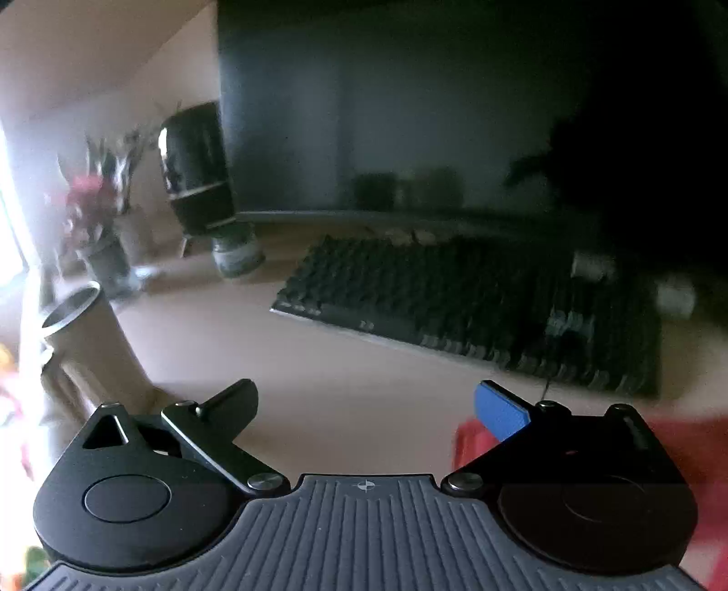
How far is the cup at 86,331 from me, looking through this camera? Give it in cm. A rough figure will do. Format: JSON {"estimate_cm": 23}
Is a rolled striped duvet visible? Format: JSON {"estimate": false}
Give the pixel coordinates of the dark monitor. Format: JSON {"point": [409, 113]}
Point to the black keyboard. Format: JSON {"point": [477, 313]}
Can you see the jar? Format: JSON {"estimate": true}
